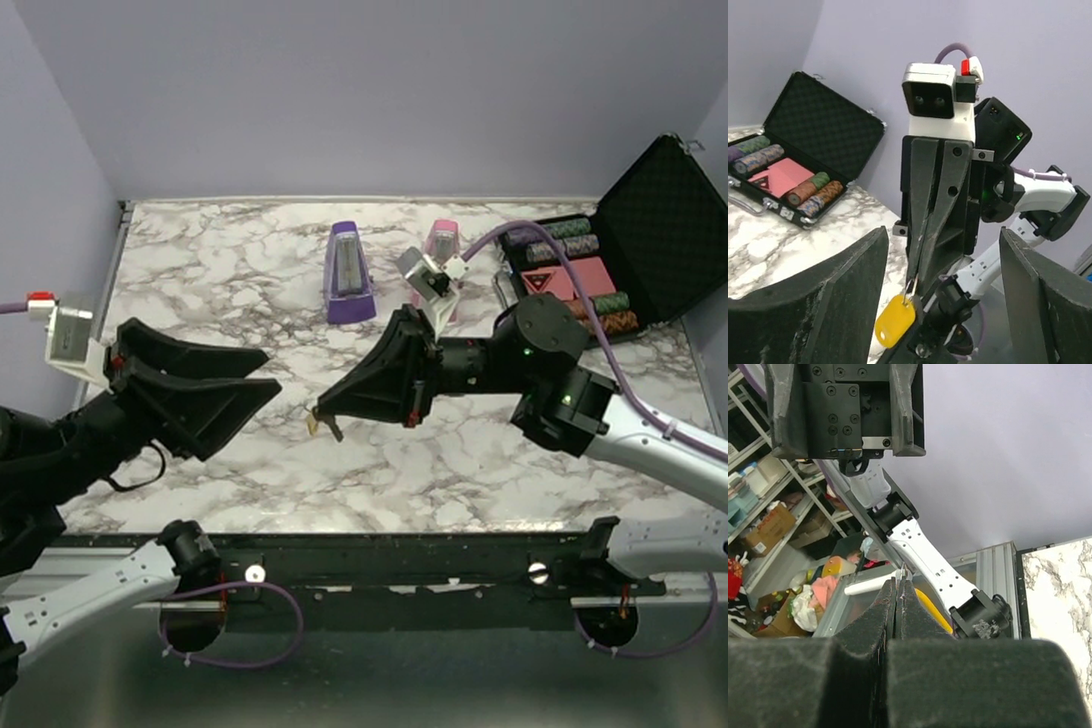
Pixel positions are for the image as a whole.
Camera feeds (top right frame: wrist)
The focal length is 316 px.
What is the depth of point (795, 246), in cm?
69.9
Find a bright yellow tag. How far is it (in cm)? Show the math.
Pixel: (894, 320)
Opposite edges: (882, 312), (907, 330)
Apparent span = √((907 − 882)² + (330 − 312)²) = 31 px
Physical span ≈ 2.1 cm
Depth = focal length × physical span ÷ apparent span = 316 × 2.1 ÷ 31 = 21.4 cm
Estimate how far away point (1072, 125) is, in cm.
78.7
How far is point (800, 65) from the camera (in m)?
0.96
